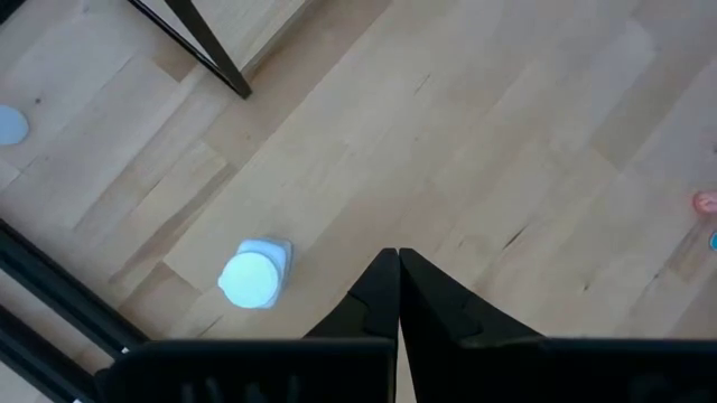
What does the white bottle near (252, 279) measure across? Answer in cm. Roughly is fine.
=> 4 centimetres.
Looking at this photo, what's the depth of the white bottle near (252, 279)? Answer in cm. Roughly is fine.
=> 25 centimetres.
